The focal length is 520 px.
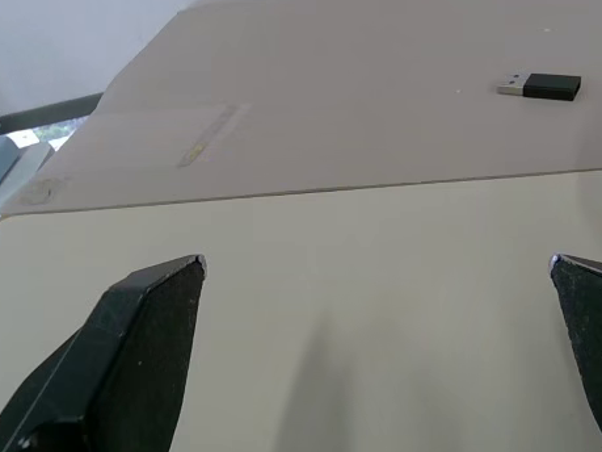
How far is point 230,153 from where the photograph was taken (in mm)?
286

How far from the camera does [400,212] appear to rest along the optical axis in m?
0.205

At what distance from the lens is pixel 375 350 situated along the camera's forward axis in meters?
0.155

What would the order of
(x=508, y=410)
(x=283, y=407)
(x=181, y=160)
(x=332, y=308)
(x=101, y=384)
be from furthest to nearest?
(x=181, y=160), (x=332, y=308), (x=283, y=407), (x=508, y=410), (x=101, y=384)

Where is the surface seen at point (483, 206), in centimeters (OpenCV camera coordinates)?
(6.8, -0.7, 19.1)

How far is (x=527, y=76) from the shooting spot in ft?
0.835

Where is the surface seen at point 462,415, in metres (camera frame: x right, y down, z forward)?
(0.042, 0.049, 0.130)

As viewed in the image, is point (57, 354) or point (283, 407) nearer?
point (57, 354)

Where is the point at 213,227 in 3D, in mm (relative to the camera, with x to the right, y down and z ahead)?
(-39, 1, 236)

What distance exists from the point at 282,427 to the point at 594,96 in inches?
7.70

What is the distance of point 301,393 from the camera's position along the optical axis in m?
0.152

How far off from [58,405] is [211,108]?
293mm

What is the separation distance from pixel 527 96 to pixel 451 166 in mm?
61

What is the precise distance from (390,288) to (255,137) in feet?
0.484

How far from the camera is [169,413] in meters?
0.082

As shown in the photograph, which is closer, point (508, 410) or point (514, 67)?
point (508, 410)

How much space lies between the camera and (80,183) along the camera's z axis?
0.305 meters

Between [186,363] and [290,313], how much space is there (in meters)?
0.087

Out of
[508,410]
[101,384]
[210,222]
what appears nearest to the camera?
[101,384]

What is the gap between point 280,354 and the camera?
0.544 ft

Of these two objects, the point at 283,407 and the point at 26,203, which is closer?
the point at 283,407

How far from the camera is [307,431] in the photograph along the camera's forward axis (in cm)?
14.2

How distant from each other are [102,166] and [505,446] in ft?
0.889
